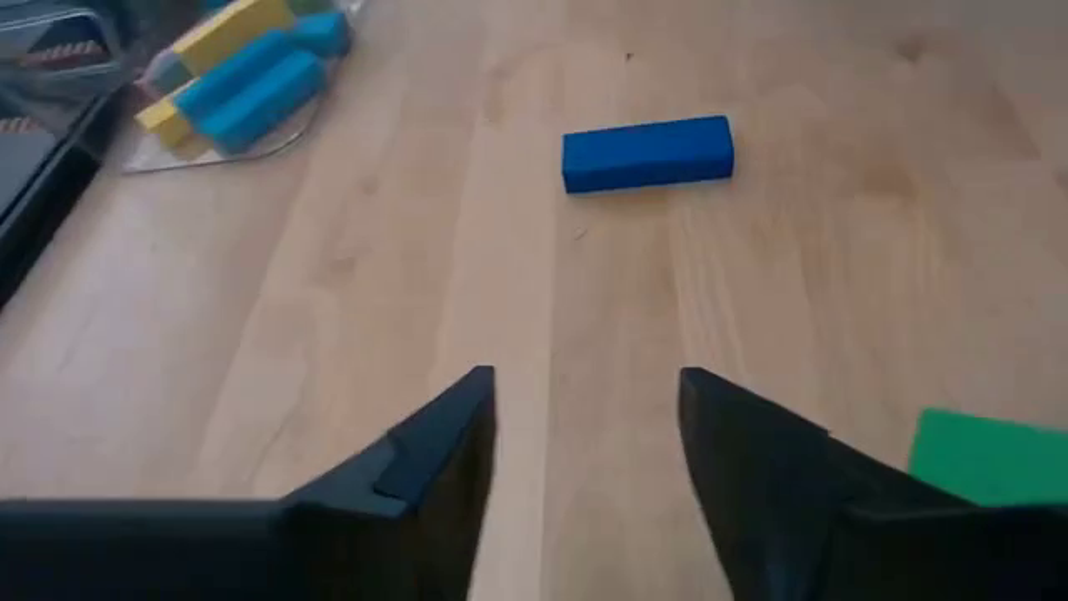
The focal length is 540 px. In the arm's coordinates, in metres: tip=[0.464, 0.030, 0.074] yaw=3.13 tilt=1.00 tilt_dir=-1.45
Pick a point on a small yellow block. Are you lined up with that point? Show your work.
Small yellow block: pixel (209, 55)
Spot straight below the gripper: (619, 507)
Offset right in the picture ≈ -0.216 m
Offset up in the picture ≈ 0.260 m
Picture right, in the arm's axes = (cos(yaw), sin(yaw)) = (cos(3.13), sin(3.13)) = (-1.000, 0.012)
Picture up, in the arm's axes = (-sin(yaw), cos(yaw)) = (-0.012, -1.000)
Move = offset right × picture right + offset up × picture up = -0.216 × (-1.000, 0.012) + 0.260 × (-0.012, -1.000) = (0.213, -0.263) m
Goal = tip + move = (0.464, 0.030) + (0.213, -0.263) = (0.677, -0.233) m
Length of the move = √(0.213² + (-0.263)²) = 0.338 m
Lined up (within 0.02 m)? 0.338 ≥ 0.02, so no
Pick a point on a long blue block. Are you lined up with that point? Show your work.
Long blue block: pixel (317, 34)
Spot straight below the gripper: (619, 507)
Offset right in the picture ≈ -0.158 m
Offset up in the picture ≈ 0.285 m
Picture right, in the arm's axes = (cos(yaw), sin(yaw)) = (cos(3.13), sin(3.13)) = (-1.000, 0.012)
Picture up, in the arm's axes = (-sin(yaw), cos(yaw)) = (-0.012, -1.000)
Move = offset right × picture right + offset up × picture up = -0.158 × (-1.000, 0.012) + 0.285 × (-0.012, -1.000) = (0.155, -0.287) m
Goal = tip + move = (0.464, 0.030) + (0.155, -0.287) = (0.619, -0.257) m
Length of the move = √(0.155² + (-0.287)²) = 0.326 m
Lined up (within 0.02 m)? 0.326 ≥ 0.02, so no
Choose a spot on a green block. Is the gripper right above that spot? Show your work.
Green block: pixel (992, 459)
Spot straight below the gripper: (619, 507)
Offset right in the picture ≈ 0.101 m
Offset up in the picture ≈ 0.002 m
Picture right, in the arm's axes = (cos(yaw), sin(yaw)) = (cos(3.13), sin(3.13)) = (-1.000, 0.012)
Picture up, in the arm's axes = (-sin(yaw), cos(yaw)) = (-0.012, -1.000)
Move = offset right × picture right + offset up × picture up = 0.101 × (-1.000, 0.012) + 0.002 × (-0.012, -1.000) = (-0.101, -0.001) m
Goal = tip + move = (0.464, 0.030) + (-0.101, -0.001) = (0.363, 0.029) m
Length of the move = √((-0.101)² + (-0.001)²) = 0.101 m
Lined up (within 0.02 m)? 0.101 ≥ 0.02, so no
